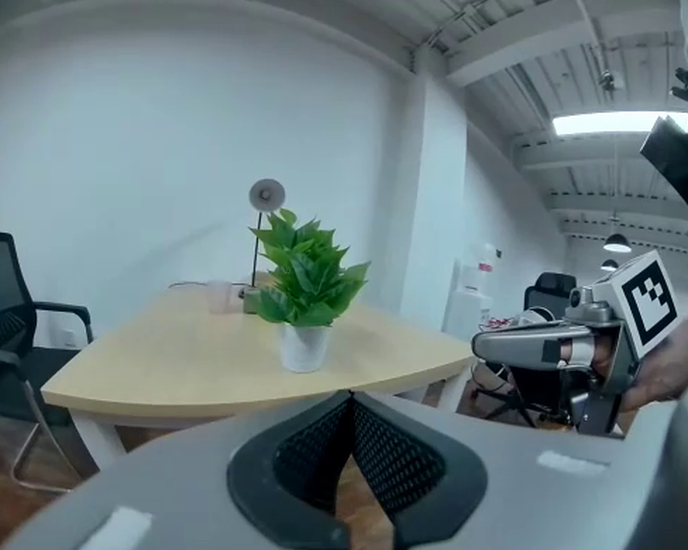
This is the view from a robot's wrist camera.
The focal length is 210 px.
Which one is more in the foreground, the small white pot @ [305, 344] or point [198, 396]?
point [198, 396]
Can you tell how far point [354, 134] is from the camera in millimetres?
1270 mm
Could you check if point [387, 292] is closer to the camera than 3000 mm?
yes
